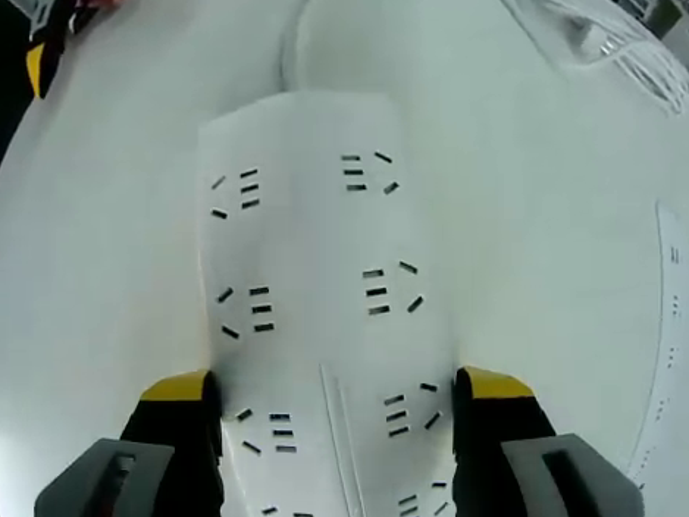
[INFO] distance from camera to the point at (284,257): 0.113 metres
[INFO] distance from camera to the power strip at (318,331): 0.107 metres
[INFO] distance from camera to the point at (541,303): 0.134 metres
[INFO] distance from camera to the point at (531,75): 0.163 metres
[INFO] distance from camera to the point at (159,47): 0.164 metres
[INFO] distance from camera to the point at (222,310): 0.109 metres
